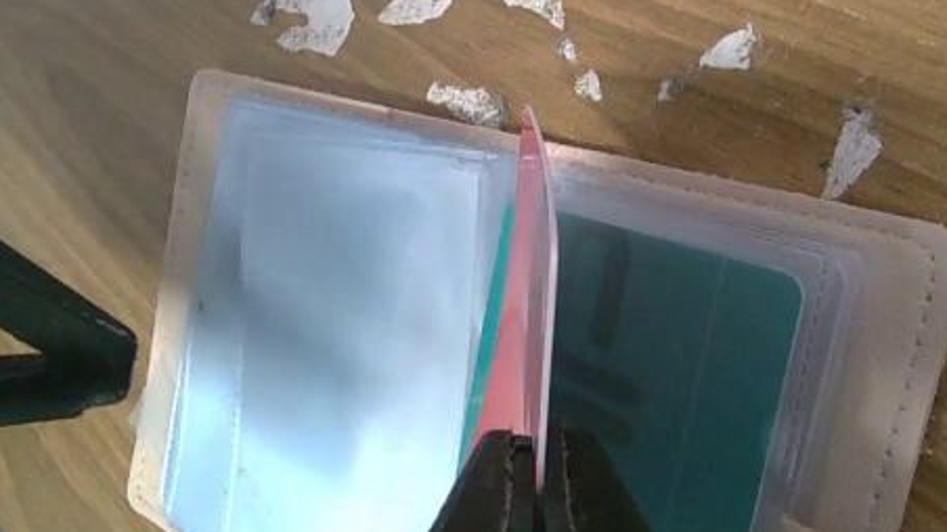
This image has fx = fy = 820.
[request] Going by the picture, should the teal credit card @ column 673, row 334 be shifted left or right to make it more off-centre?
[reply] right
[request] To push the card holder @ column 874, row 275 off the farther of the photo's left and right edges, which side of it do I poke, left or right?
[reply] right
